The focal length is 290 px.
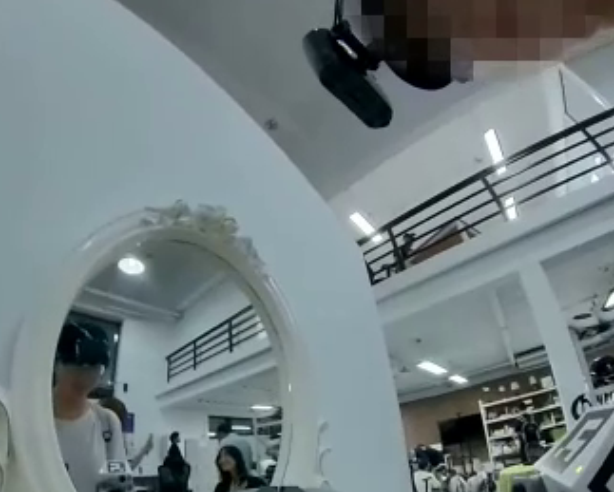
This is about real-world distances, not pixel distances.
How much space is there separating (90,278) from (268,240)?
47.7cm

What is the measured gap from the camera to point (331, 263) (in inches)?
42.16

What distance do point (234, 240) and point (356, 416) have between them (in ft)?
1.853

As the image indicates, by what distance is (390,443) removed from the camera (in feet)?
2.532

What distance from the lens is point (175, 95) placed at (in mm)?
849

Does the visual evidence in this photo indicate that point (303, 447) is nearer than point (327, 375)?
Yes

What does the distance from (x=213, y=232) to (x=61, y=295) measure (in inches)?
12.93

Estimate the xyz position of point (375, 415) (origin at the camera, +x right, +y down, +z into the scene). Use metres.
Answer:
(0.231, 0.516, 0.781)

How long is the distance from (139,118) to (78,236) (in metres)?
0.413

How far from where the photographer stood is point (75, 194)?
40.8 cm

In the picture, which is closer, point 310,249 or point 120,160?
point 120,160

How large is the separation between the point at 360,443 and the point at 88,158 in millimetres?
913

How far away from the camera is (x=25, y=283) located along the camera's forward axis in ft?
0.895

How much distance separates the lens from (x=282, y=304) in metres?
0.647

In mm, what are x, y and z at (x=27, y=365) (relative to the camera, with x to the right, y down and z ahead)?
(-322, 111, 219)

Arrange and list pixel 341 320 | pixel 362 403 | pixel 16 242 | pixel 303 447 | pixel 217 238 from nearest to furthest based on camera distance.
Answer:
1. pixel 16 242
2. pixel 303 447
3. pixel 217 238
4. pixel 362 403
5. pixel 341 320

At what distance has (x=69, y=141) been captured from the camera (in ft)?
1.510

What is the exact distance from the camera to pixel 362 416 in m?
0.710

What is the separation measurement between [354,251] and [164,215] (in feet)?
3.312

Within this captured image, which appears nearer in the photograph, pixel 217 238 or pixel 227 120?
pixel 217 238

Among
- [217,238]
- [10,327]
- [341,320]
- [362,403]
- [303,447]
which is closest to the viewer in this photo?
[10,327]

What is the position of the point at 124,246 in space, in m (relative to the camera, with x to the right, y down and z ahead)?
(-0.300, -0.016, 0.433)

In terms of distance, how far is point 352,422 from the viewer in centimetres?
65.2
